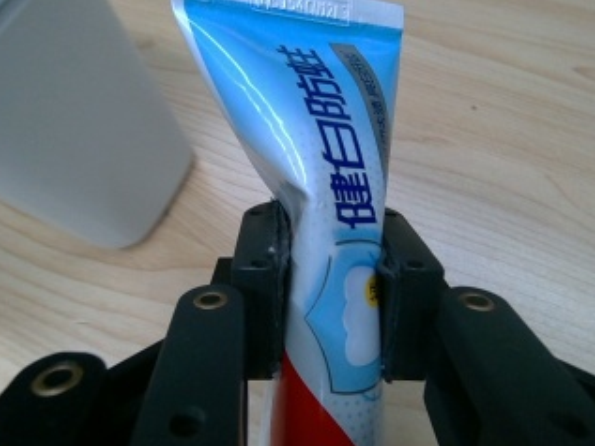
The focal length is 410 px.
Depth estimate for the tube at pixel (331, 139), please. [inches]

3.3 inches.

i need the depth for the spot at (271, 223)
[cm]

I'd estimate 9.6 centimeters.

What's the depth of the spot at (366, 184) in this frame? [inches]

Approximately 3.3 inches.

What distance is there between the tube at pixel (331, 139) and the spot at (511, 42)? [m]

About 0.176 meters apart.

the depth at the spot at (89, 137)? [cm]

The spot at (89, 137) sits about 13.1 centimeters away.

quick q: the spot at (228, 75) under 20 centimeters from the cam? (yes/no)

Yes

